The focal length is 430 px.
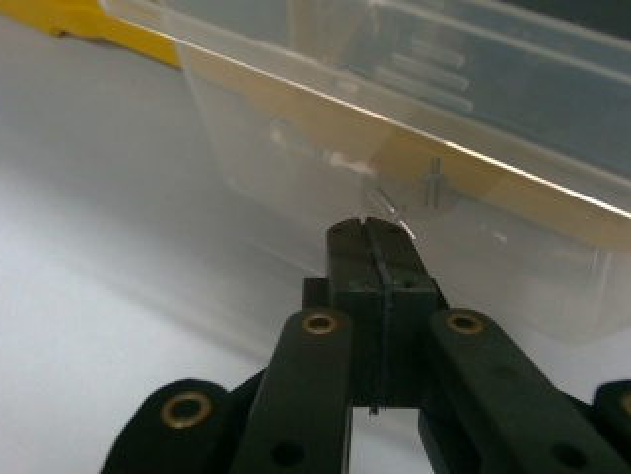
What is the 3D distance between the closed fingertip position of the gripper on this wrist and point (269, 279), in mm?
46

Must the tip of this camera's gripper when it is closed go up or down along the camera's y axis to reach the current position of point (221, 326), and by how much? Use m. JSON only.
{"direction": "down", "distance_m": 0.023}

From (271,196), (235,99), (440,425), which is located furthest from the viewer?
(235,99)

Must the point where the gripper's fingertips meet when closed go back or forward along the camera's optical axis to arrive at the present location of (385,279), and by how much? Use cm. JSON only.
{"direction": "back", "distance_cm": 3.0}

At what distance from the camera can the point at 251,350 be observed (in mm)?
137

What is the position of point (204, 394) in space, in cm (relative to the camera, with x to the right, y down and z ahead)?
(-1.6, 2.2, 6.1)

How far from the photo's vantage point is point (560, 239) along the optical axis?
0.15 metres

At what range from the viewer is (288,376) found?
6.1 centimetres

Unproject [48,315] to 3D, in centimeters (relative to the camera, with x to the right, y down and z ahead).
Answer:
(-9.0, 2.6, 14.5)

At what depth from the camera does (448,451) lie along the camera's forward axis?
0.221 feet

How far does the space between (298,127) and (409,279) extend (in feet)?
0.35

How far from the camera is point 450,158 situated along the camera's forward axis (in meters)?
0.14

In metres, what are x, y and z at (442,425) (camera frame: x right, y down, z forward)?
(0.022, 0.032, 0.072)

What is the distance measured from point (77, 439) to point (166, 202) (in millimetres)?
83

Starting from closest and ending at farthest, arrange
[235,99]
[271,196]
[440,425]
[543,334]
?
[440,425]
[543,334]
[271,196]
[235,99]

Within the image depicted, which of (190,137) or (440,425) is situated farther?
(190,137)

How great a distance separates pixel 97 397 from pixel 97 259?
48 millimetres

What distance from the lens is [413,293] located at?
7.9 cm

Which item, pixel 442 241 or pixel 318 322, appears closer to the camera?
pixel 318 322

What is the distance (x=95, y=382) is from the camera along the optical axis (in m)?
0.14

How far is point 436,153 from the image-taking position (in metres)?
0.14

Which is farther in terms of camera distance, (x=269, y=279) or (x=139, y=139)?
(x=139, y=139)

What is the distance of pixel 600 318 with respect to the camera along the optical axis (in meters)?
0.14

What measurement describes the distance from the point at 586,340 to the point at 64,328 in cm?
17.1

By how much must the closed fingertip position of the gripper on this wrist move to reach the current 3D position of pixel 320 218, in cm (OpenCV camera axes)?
(-0.9, -1.3, 4.7)

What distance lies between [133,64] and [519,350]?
0.20 meters

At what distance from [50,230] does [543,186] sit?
0.17 m
